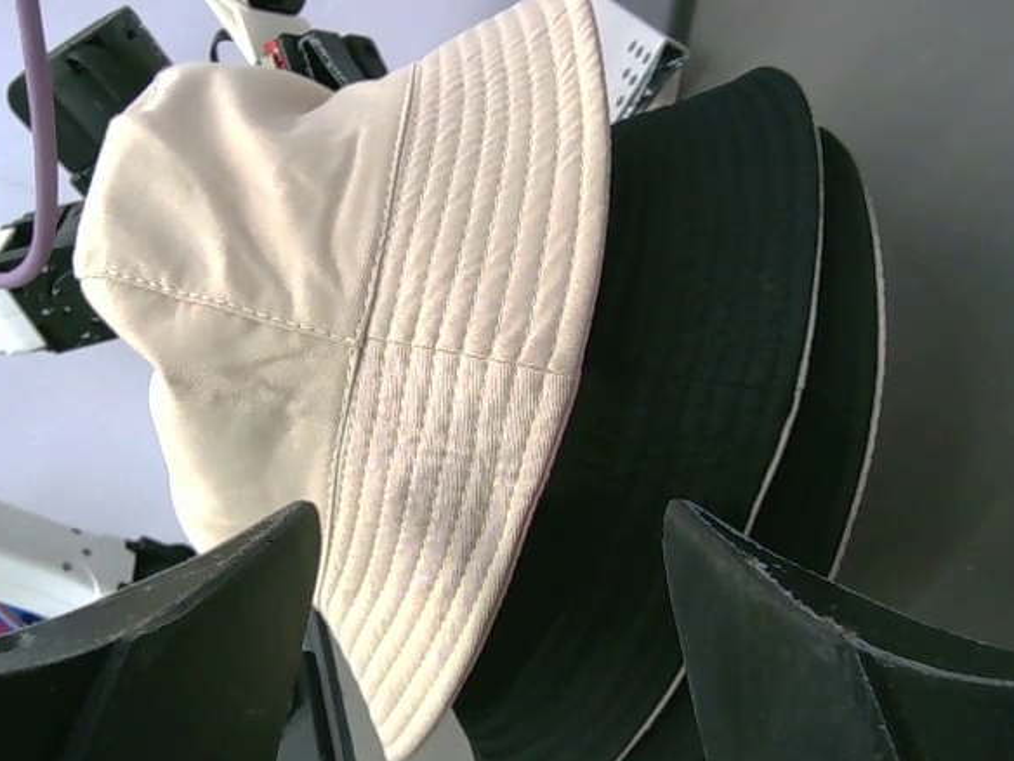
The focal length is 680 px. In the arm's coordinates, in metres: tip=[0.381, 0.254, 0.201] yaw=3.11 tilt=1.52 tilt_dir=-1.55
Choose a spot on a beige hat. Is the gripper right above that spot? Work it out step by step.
Beige hat: pixel (348, 277)
Spot straight below the gripper: (605, 566)
Offset right in the picture ≈ -0.017 m
Offset up in the picture ≈ 0.061 m
Picture right, in the arm's axes = (cos(yaw), sin(yaw)) = (cos(3.11), sin(3.11)) = (-1.000, 0.032)
Picture up, in the arm's axes = (-sin(yaw), cos(yaw)) = (-0.032, -1.000)
Move = offset right × picture right + offset up × picture up = -0.017 × (-1.000, 0.032) + 0.061 × (-0.032, -1.000) = (0.015, -0.062) m
Goal = tip + move = (0.381, 0.254) + (0.015, -0.062) = (0.396, 0.192) m
Length of the move = √(0.015² + (-0.062)²) = 0.064 m
Lined up (within 0.02 m)? 0.064 ≥ 0.02, so no
